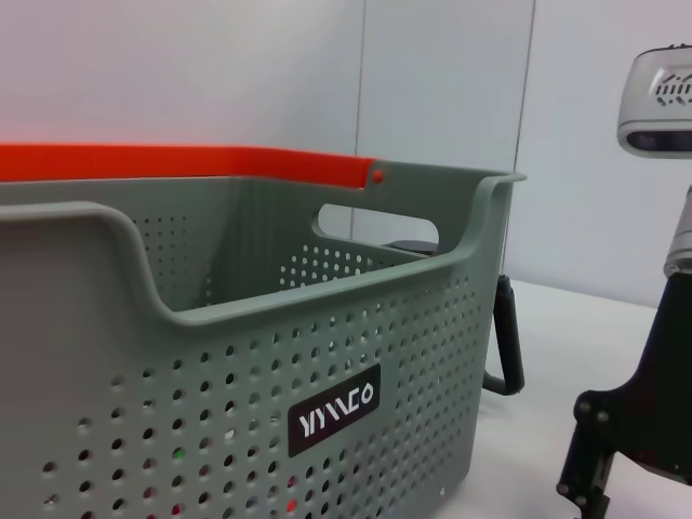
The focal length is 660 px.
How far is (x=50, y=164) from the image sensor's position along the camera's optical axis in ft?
1.380

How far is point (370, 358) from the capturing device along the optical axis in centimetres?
28.4

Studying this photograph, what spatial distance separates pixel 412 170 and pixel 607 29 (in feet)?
1.801

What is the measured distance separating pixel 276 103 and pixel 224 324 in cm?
38.9

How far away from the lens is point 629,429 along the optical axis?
28.2cm

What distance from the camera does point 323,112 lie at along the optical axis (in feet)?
2.034

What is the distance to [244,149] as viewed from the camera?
20.55 inches

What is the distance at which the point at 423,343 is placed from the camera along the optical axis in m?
0.319

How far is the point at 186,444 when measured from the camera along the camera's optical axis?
218 millimetres

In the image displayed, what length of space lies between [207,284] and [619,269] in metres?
0.594

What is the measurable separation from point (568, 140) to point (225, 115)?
544 mm

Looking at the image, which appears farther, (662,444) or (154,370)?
(662,444)

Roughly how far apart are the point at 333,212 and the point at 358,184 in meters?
0.182

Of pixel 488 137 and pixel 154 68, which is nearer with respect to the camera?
pixel 154 68

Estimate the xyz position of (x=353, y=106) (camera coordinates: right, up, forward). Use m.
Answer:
(0.013, 0.156, 0.651)

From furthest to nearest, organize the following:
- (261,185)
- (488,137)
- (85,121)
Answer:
(488,137)
(261,185)
(85,121)

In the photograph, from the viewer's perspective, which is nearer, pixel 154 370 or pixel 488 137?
pixel 154 370

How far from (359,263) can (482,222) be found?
0.167 metres

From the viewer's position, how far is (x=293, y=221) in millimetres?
517

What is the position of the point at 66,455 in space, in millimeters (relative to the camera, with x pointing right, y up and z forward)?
(-77, -54, 188)

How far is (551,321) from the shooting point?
2.505ft

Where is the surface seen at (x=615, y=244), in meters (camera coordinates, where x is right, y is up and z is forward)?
(0.365, 0.025, 0.877)

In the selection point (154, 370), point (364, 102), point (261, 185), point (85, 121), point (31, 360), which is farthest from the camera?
point (364, 102)
